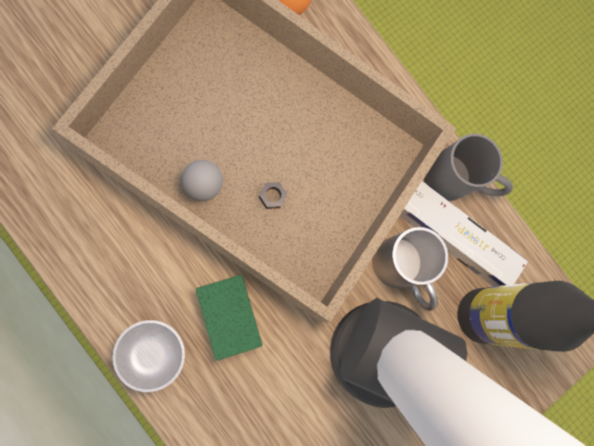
From the camera's viewpoint, the farther of the spot at <0, 261> and the bowl at <148, 356> is the spot at <0, 261>.
From the camera's viewpoint, the farther of the spot at <528, 46> and the sponge at <228, 317> is the spot at <528, 46>.
From the camera's viewpoint, the farther of the mug at <471, 165> and the spot at <386, 310> is the mug at <471, 165>.
From the camera's viewpoint, the farther of the spot at <371, 343> and the box at <464, 237> is the box at <464, 237>.
From the camera's viewpoint, the farther of the spot at <75, 426> and the spot at <206, 218> is the spot at <75, 426>.
The camera is separated from the spot at <147, 155> by 31.6 inches.
